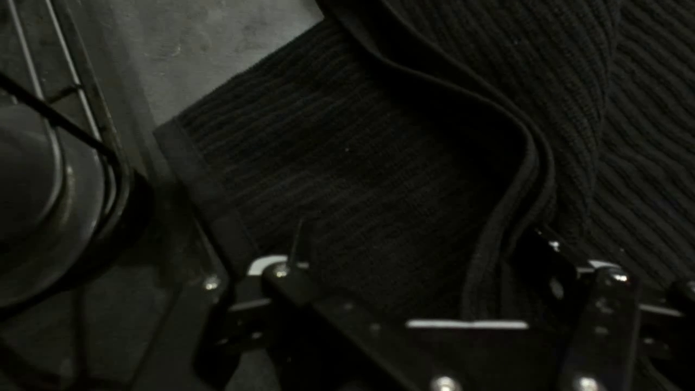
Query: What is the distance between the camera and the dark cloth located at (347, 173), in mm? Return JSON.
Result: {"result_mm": 183}
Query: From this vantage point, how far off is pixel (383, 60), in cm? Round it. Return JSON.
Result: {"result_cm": 19}
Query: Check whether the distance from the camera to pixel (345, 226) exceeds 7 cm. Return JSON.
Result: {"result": true}
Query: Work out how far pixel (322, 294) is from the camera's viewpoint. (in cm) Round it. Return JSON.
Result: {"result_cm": 10}
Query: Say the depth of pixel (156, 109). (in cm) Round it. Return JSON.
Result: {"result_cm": 22}
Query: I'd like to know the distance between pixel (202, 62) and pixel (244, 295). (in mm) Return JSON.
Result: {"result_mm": 166}
